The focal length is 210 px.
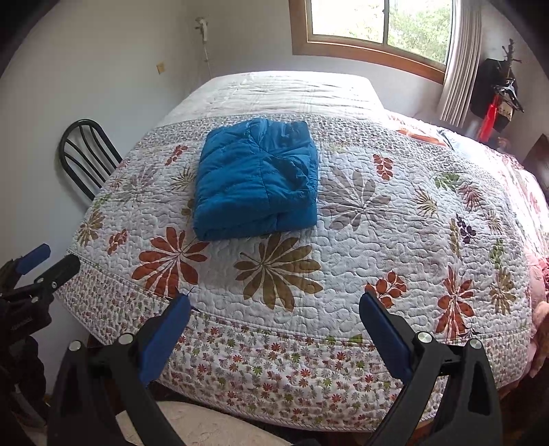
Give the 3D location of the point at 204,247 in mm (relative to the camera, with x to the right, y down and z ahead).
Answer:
(-135, 27, 390)

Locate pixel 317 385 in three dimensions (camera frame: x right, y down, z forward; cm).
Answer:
(6.1, 21.5, 23.9)

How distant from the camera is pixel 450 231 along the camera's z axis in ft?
1.170

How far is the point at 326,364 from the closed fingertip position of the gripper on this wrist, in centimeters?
21.6

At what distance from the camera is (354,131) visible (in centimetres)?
55.4

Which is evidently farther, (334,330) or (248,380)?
(334,330)

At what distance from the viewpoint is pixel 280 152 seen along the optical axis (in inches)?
14.31

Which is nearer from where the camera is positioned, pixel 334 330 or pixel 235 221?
pixel 334 330

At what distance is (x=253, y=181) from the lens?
344 mm

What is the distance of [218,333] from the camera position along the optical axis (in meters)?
0.300

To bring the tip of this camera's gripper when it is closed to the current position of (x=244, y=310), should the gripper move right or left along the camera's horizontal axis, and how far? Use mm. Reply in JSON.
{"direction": "left", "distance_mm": 48}

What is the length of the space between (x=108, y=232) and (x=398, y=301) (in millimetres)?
696

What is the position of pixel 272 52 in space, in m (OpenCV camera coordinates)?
(-0.018, -1.623, 1.370)

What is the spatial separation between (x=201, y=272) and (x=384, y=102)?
212.8 cm

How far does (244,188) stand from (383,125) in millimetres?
564

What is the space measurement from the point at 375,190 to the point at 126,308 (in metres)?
0.589

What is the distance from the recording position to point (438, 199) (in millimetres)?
411

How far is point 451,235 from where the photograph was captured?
35.2 cm

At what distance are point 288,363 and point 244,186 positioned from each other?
0.939ft

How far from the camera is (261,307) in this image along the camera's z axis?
319mm

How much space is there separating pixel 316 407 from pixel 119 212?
25.57 inches

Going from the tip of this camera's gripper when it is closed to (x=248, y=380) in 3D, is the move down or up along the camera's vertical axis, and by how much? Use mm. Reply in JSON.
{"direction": "down", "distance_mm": 174}

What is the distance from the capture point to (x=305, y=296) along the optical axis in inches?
12.66

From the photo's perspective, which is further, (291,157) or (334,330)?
(291,157)

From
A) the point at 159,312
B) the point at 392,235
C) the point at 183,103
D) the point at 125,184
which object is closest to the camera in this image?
the point at 159,312

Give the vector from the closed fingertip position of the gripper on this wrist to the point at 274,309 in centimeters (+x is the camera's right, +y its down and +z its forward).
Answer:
(-0.2, 8.2, 18.7)

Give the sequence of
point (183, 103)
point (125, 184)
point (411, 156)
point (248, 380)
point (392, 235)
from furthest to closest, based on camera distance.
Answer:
1. point (183, 103)
2. point (125, 184)
3. point (411, 156)
4. point (392, 235)
5. point (248, 380)
